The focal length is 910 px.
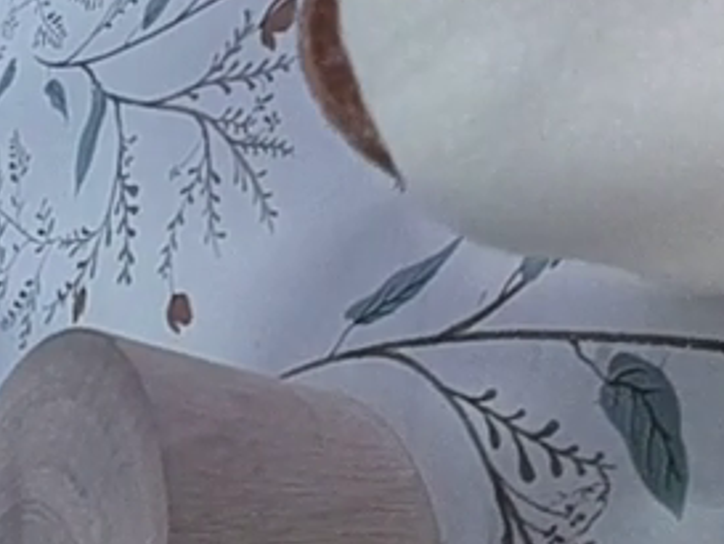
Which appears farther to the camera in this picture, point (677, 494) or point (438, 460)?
point (438, 460)

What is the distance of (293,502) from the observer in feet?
0.38

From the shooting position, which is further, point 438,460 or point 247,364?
point 247,364

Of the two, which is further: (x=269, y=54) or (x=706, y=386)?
(x=269, y=54)

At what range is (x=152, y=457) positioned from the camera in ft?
0.35

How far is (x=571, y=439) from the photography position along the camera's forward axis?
0.404 ft

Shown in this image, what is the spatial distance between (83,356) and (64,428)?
1.1 centimetres

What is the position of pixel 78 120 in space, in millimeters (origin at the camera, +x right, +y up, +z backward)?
(-96, 51, -294)

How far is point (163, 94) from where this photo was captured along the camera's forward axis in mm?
250

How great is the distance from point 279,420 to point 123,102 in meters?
0.17

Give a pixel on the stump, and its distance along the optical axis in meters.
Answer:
(210, 492), 0.108 meters

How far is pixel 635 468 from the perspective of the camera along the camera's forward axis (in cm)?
11.5

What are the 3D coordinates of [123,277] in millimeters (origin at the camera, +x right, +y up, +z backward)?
(-63, -2, -235)

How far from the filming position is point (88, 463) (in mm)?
118

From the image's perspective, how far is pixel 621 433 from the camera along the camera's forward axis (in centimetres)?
11.7

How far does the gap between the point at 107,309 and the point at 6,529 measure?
0.11 meters

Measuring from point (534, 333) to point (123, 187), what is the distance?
0.15 metres

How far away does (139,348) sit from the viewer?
0.12 meters
